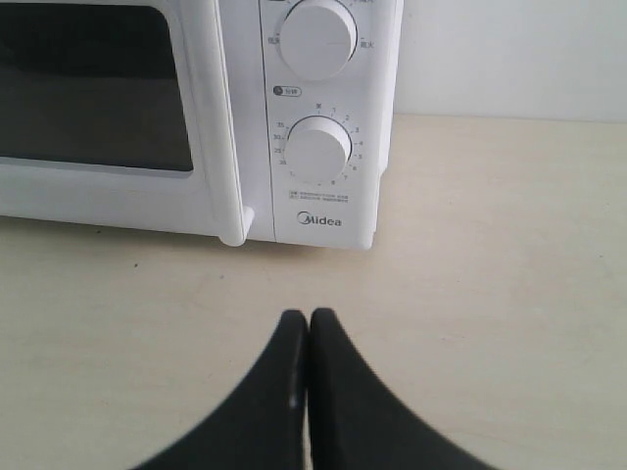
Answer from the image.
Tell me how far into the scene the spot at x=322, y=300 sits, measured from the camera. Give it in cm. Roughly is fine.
~37 centimeters
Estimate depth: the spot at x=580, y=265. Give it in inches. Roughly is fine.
~16 inches
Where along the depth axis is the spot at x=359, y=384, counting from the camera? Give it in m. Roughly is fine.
~0.08 meters
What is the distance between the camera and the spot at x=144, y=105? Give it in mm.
~344 millimeters
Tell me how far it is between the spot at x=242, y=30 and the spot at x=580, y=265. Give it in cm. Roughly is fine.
~32 centimeters
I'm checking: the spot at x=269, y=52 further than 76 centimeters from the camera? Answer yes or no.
No
